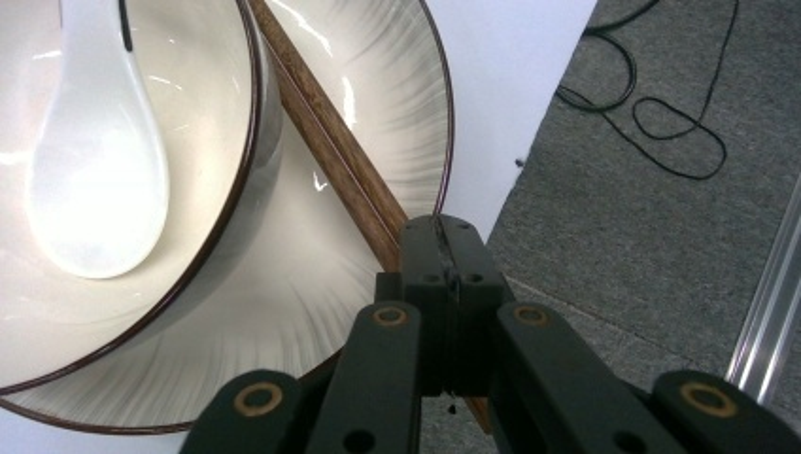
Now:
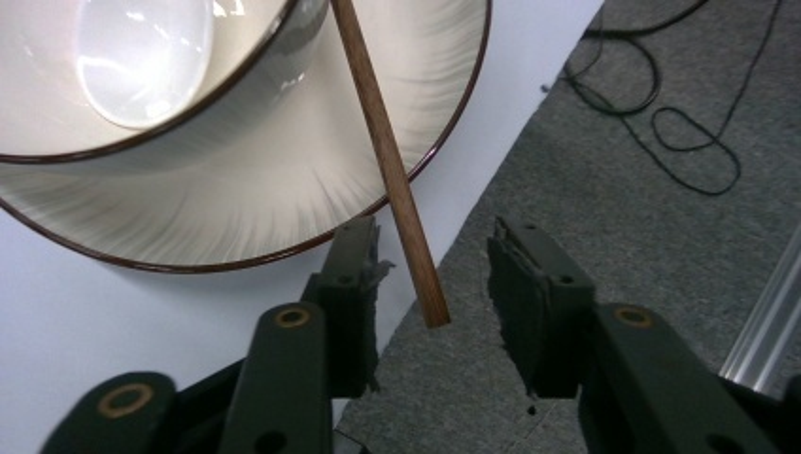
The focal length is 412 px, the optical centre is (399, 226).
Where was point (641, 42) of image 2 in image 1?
[612, 36]
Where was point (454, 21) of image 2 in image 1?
[416, 119]
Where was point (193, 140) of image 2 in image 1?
[156, 328]
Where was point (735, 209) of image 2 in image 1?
[726, 190]
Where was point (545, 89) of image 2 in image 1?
[520, 164]
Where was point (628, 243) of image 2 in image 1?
[624, 237]
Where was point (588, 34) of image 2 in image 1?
hidden
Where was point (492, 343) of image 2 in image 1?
hidden
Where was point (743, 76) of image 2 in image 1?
[716, 58]
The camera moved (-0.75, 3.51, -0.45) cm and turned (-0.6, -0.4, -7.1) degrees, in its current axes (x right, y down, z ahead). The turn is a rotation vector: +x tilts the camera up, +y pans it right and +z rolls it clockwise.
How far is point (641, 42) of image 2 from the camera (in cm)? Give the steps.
Same point in image 1: (612, 36)
Lens distortion: small
Without the rotation = (612, 36) rotated by (0.6, 0.4, 7.1) degrees = (639, 58)
Disparity in y = 58 - 42 = 16 px
Pixels from centre = 58 - 226 = -168 px
Depth = (focal length × move down - pixels from centre × move ahead) / disparity = (412 × 3.51 - (-168) × (-0.45)) / 16 = (1446.12 - 75.6) / 16 = 1370.52 / 16 = 85.7 cm
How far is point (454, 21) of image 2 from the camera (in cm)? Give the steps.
Same point in image 1: (416, 119)
Lens distortion: small
Without the rotation = (416, 119) rotated by (0.6, 0.4, 7.1) degrees = (432, 117)
Disparity in y = 117 - 21 = 96 px
Pixels from centre = 117 - 226 = -109 px
Depth = (focal length × move down - pixels from centre × move ahead) / disparity = (412 × 3.51 - (-109) × (-0.45)) / 96 = (1446.12 - 49.05) / 96 = 1397.07 / 96 = 14.6 cm
